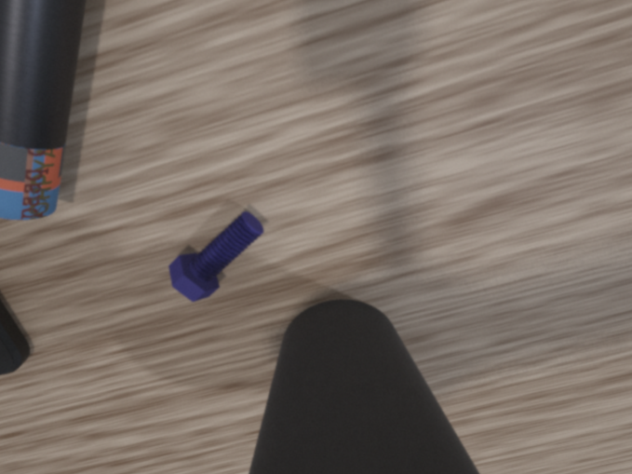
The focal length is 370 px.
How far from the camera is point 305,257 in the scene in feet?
0.448

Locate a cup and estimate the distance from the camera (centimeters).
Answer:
[354,411], 9.0 centimeters

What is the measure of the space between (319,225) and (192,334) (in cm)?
7.0

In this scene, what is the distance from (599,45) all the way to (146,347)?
0.621ft

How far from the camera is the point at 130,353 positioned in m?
0.152

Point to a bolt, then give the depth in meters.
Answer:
(213,258), 0.122 meters

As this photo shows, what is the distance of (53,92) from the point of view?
96 mm

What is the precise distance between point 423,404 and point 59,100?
12.6 cm

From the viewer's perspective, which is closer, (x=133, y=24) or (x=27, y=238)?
(x=133, y=24)

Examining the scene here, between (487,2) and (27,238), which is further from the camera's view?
(27,238)

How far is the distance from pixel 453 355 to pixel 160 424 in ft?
0.447

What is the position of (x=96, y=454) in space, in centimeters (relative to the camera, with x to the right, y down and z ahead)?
(-10.5, 10.5, 17.7)

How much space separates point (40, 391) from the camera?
15.9 cm

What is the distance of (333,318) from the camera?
0.431 ft

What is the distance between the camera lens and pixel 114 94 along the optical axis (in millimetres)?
111

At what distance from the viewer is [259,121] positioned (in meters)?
0.116

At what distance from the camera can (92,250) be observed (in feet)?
0.432

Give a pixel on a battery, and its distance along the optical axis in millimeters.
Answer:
(26, 94), 92 millimeters

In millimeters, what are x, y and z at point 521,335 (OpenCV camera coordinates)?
(87, 42, 156)
